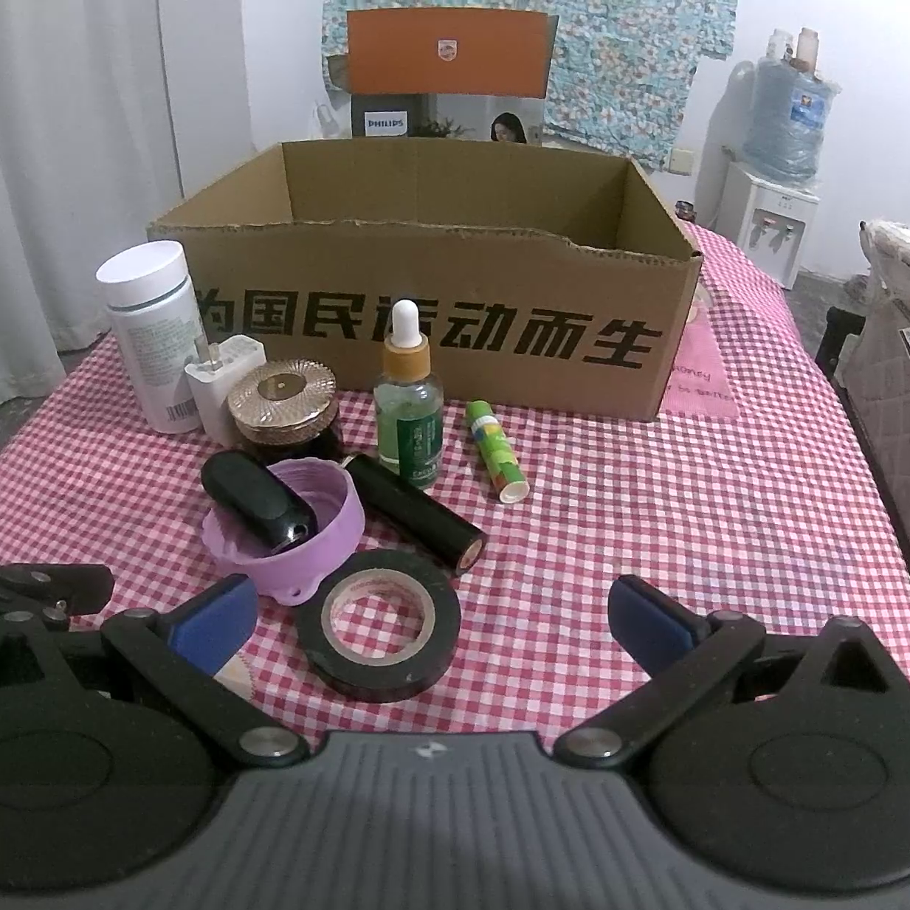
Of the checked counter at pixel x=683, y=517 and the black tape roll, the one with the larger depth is the checked counter.
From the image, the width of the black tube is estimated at 2.1 centimeters.
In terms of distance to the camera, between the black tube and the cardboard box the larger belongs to the cardboard box.
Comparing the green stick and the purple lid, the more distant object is the green stick.
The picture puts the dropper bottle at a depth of 23.4 centimeters.
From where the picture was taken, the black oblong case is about 22.5 centimeters away.
